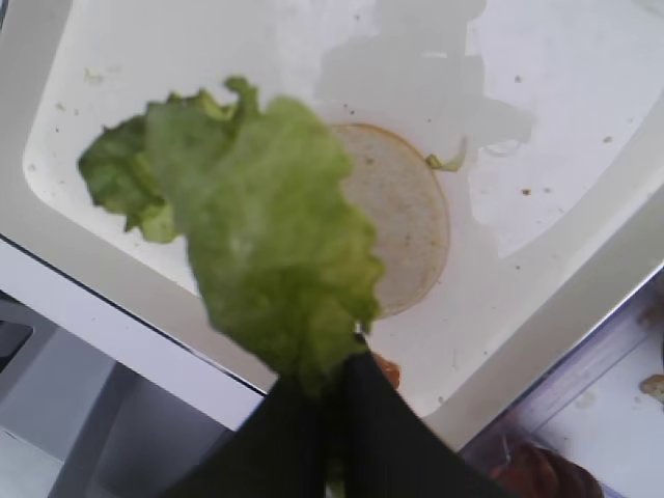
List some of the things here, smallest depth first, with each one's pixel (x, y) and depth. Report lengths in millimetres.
- white plastic tray: [558, 105]; 191 mm
- dark red food piece: [532, 472]; 218 mm
- clear plastic container: [568, 412]; 243 mm

